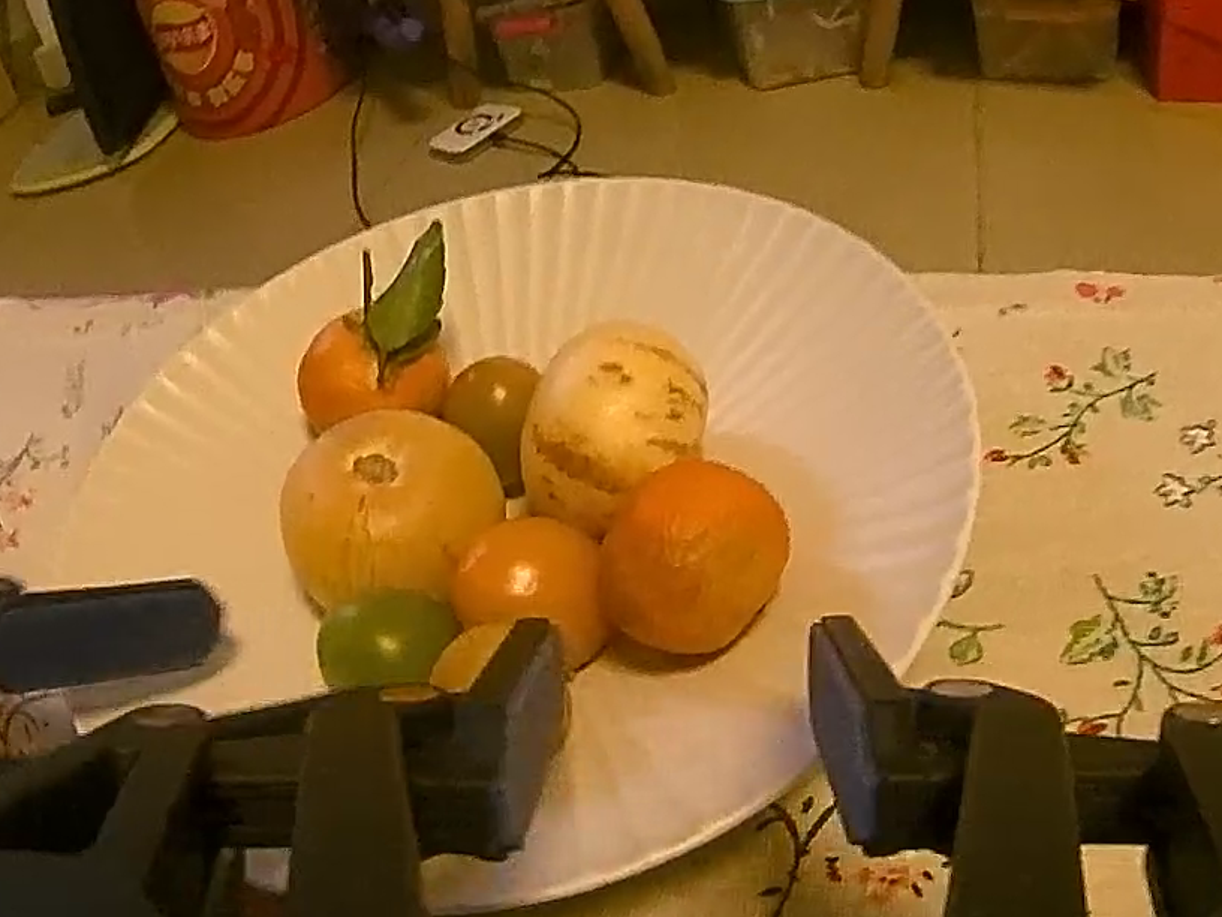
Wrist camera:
Operator: For my lab report, what is the width of the large orange at (697, 547) (cm)? No need to be exact.
Robot: 3 centimeters
Operator: I'm trying to figure out if the white plate or the large orange at (697, 547) is closer to the camera. Which?
Robot: the large orange
